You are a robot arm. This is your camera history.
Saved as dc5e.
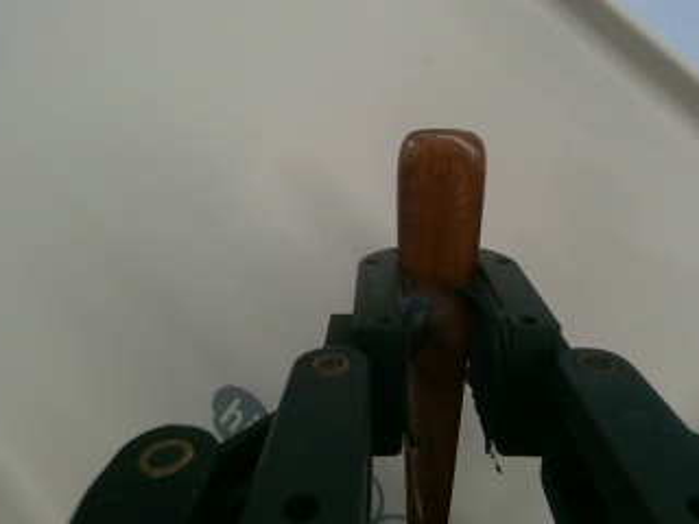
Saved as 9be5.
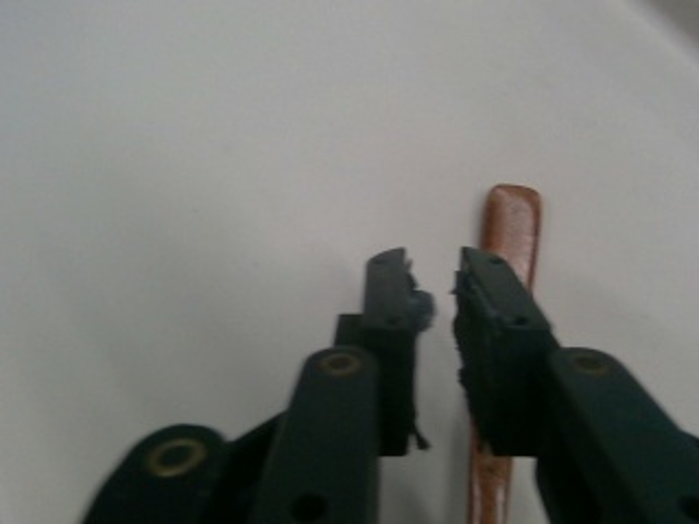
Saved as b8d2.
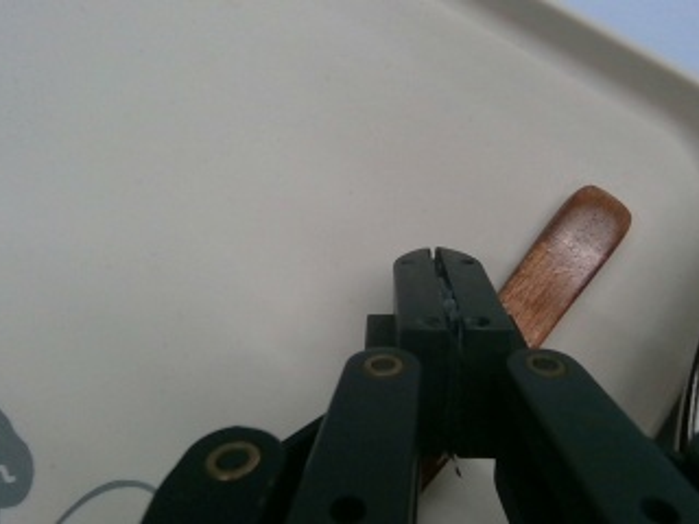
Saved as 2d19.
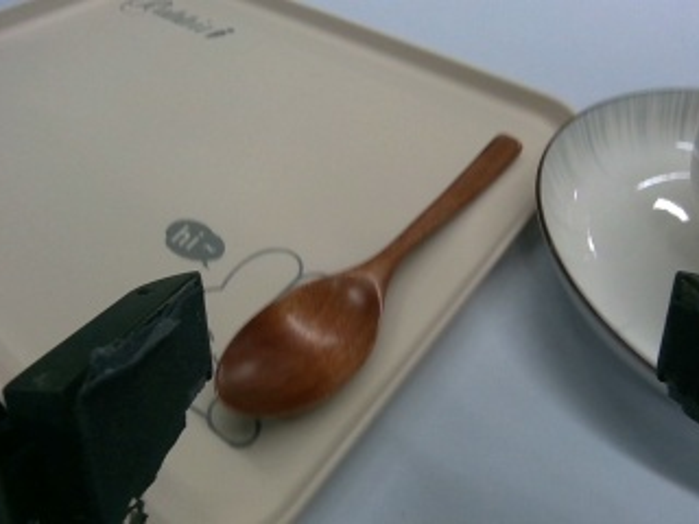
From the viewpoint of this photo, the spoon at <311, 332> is 6.4 in away.
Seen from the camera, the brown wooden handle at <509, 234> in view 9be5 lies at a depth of 5.4 in.
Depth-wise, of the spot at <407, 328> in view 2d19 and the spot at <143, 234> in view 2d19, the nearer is the spot at <407, 328> in view 2d19.
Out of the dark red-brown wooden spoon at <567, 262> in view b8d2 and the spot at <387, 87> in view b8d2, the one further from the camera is the spot at <387, 87> in view b8d2.
